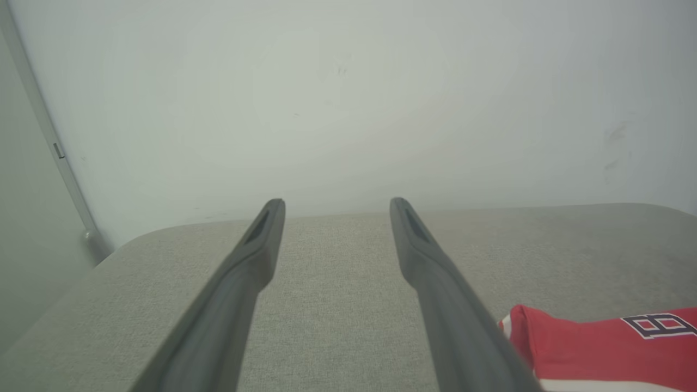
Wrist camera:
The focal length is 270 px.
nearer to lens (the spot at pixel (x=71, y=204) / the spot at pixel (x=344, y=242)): the spot at pixel (x=344, y=242)
